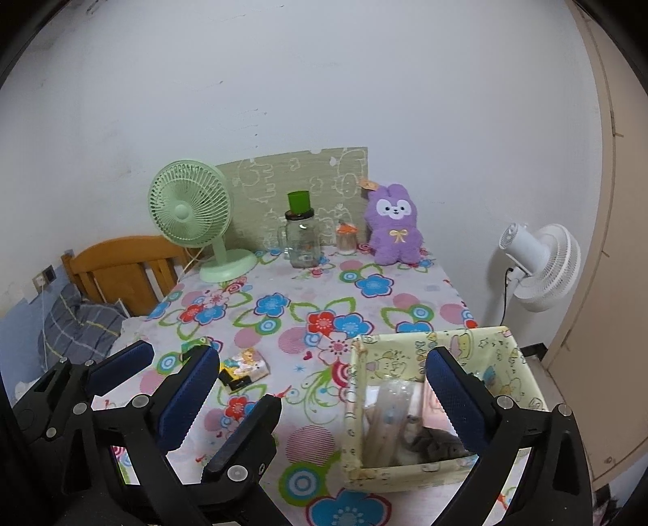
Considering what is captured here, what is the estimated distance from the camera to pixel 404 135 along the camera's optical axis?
0.567m

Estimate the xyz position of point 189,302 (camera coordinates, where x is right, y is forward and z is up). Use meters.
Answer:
(-0.314, 0.533, -0.059)

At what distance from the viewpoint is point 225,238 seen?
74.3cm

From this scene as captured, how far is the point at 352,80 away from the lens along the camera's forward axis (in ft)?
1.634

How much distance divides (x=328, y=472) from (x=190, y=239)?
0.526m

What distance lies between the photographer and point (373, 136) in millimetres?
576

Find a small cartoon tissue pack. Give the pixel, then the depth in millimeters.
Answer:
(244,366), 333 millimeters

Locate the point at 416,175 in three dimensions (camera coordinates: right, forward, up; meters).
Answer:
(0.262, 0.619, 0.282)

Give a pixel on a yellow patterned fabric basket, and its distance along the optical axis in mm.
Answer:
(405,352), 259 mm

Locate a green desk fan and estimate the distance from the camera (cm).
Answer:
(195,219), 48.0 cm

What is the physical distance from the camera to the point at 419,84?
19.05 inches

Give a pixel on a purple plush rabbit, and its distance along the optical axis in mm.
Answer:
(394, 226), 572 mm

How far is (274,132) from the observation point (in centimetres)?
58.3

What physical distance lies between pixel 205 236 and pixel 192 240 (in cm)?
3.6

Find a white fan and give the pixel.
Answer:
(539, 263)

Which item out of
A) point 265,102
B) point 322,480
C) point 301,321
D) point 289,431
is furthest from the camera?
point 265,102

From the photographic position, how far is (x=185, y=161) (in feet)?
1.392

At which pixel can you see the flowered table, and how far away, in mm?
(292, 300), 507 mm

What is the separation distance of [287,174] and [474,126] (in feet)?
1.869

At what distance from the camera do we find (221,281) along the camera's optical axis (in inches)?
23.77

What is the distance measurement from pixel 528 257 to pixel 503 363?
499 mm

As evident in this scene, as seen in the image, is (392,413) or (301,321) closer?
(392,413)

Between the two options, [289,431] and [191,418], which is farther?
[289,431]
